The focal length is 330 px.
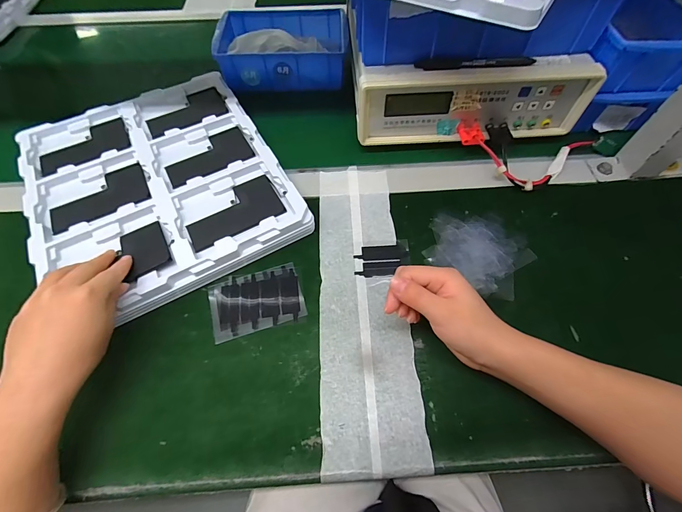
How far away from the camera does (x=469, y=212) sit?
0.406 meters

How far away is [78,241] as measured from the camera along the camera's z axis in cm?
36.9

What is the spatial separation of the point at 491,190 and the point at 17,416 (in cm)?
48.8

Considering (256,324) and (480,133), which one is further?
(480,133)

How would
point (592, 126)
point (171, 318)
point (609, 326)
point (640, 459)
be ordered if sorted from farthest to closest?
point (592, 126) > point (609, 326) > point (171, 318) > point (640, 459)

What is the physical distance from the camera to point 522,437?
28.5 centimetres

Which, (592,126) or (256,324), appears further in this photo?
(592,126)

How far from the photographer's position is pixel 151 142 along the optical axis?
0.435 m

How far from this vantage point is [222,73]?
50.2cm

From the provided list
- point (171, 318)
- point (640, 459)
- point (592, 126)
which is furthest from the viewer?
point (592, 126)

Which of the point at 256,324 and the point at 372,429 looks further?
the point at 256,324

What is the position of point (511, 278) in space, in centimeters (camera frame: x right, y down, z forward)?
(18.6, 2.4, 35.9)

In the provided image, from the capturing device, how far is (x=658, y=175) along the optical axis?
42.3cm

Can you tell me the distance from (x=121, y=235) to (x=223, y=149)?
0.527 ft

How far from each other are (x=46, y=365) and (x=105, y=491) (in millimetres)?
117

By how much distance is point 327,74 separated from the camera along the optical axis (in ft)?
1.654

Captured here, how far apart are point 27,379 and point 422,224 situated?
37.9 cm

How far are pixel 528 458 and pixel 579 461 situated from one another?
39 mm

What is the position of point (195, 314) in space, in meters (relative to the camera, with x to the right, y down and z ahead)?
(-0.152, 0.061, 0.349)

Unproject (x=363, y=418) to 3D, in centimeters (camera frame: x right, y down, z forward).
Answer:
(2.0, 14.4, 29.7)

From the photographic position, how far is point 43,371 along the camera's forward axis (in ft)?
0.786

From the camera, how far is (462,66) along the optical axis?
1.235 ft

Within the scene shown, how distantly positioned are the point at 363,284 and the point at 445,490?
294 mm
